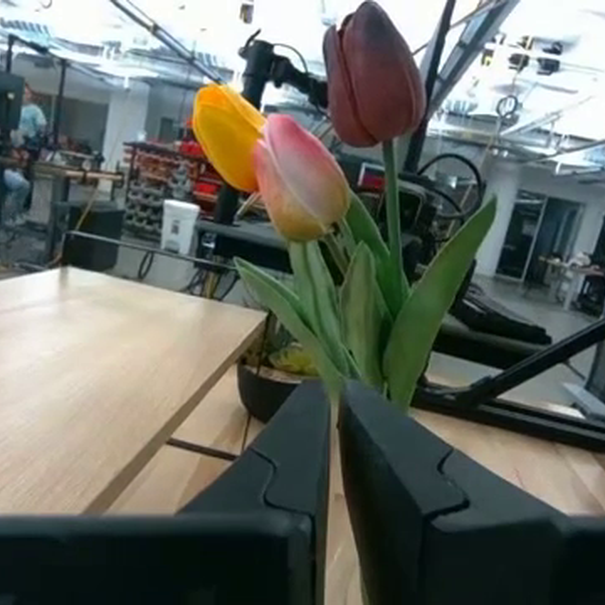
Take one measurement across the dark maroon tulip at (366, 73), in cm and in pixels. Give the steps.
Physical size ~ 2.9 cm
Endpoints: (328, 85), (412, 60)
Apparent size = sqrt((412 - 328)**2 + (85 - 60)**2) = 88 px
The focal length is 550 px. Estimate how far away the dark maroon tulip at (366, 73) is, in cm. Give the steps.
Depth = focal length * physical size / apparent size = 550 * 2.9 / 88 = 18.1 cm
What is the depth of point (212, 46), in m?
4.047
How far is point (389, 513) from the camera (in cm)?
7.1
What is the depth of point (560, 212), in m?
4.079
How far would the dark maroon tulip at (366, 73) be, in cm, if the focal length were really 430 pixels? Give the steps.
Depth = focal length * physical size / apparent size = 430 * 2.9 / 88 = 14.2 cm
